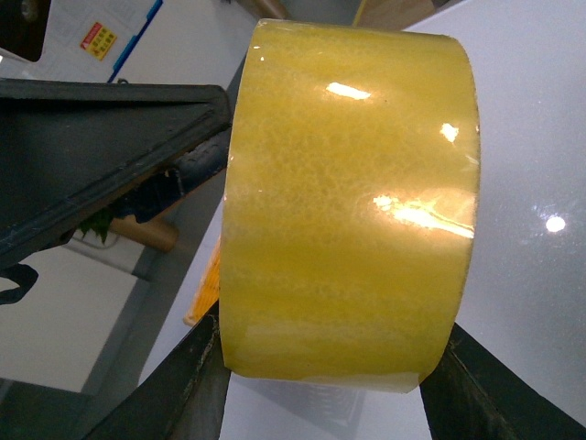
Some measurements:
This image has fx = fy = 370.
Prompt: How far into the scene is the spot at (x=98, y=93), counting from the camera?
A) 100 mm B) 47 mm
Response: A

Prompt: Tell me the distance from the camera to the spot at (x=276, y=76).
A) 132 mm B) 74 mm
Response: B

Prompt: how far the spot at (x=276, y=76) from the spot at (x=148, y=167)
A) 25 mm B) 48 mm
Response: B

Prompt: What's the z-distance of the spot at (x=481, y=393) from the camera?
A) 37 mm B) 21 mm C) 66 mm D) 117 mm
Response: C

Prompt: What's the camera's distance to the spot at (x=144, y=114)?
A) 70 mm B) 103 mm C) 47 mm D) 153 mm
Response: B

